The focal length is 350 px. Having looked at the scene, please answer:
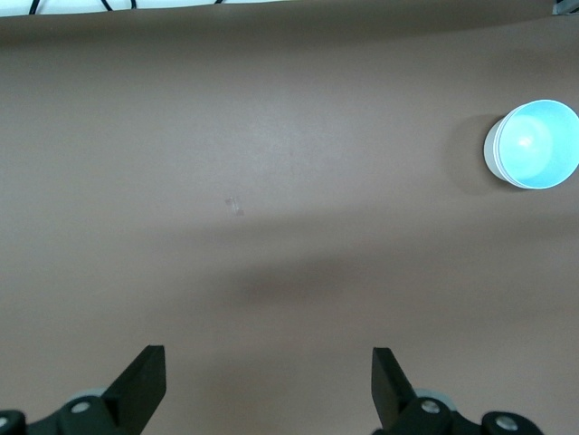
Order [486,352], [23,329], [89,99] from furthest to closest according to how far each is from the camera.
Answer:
1. [486,352]
2. [23,329]
3. [89,99]

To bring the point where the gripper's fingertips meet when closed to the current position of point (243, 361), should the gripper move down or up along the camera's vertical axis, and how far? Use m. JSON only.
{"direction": "down", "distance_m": 0.154}

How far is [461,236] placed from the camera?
0.539 metres

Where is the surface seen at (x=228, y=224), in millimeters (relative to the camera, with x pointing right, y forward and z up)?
(-94, 516, -4)

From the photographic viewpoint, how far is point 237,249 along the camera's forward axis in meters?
0.521

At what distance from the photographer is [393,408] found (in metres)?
0.118

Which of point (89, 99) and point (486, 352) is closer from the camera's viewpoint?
point (89, 99)

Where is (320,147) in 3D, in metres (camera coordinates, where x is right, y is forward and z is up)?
(0.041, 0.509, 0.107)

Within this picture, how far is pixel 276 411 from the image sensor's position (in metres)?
0.557

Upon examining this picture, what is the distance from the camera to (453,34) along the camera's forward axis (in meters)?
0.498

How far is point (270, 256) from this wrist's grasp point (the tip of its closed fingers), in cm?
36.2

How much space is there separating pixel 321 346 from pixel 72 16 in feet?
1.925

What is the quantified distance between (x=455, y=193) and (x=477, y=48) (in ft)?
0.690

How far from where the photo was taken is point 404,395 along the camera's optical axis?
0.373 feet

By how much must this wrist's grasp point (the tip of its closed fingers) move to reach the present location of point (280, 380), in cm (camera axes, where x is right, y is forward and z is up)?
(-0.9, 38.7, -18.8)

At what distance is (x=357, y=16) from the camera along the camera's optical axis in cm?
48.9

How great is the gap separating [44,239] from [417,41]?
60.7cm

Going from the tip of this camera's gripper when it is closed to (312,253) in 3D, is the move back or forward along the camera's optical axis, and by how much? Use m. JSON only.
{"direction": "forward", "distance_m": 0.364}

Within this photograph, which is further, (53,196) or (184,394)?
(184,394)

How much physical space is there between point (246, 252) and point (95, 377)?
0.995 feet

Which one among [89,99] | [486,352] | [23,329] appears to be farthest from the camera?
[486,352]

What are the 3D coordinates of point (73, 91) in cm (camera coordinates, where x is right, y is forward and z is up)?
(-30.2, 48.0, 17.9)

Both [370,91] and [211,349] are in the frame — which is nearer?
[370,91]

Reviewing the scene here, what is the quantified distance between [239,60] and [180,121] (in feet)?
0.391

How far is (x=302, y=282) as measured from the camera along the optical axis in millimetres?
533

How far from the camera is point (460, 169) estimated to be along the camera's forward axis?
20.67 inches

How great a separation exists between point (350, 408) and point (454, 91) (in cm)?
51.5
